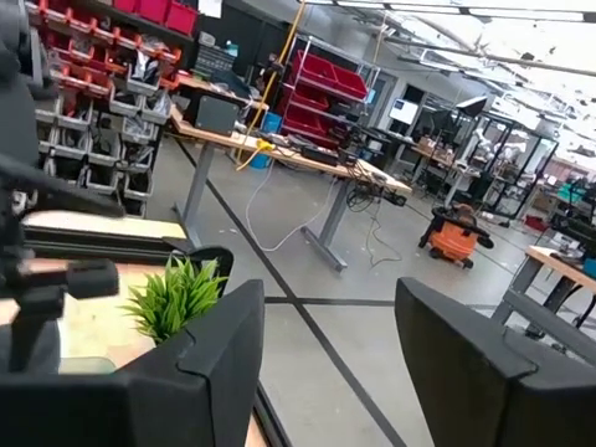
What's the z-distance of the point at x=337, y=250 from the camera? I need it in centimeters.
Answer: 367.9 centimeters
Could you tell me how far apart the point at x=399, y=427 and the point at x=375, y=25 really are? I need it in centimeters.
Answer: 554.3 centimeters
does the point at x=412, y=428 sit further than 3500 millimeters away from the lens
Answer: No
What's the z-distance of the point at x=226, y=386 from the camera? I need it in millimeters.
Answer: 68 millimeters
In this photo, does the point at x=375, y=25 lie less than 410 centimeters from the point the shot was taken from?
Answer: No
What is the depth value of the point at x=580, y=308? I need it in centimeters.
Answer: 296.4 centimeters
